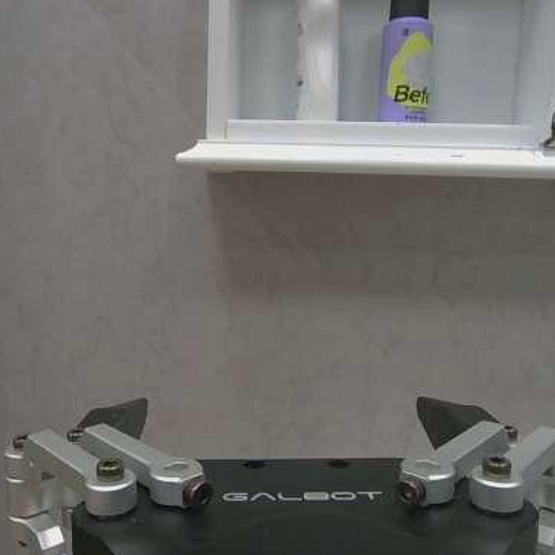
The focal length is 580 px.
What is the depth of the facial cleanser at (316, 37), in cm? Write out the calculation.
Real size ≈ 3.6 cm
Edges: (299, 37), (340, 37)
Size in the image = 340 - 299 = 41 px
Distance from the camera = focal length · real size / size in the image = 580 · 3.6 / 41 = 50.9 cm
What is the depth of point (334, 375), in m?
0.61
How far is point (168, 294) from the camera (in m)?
0.62
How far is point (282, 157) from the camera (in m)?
0.46
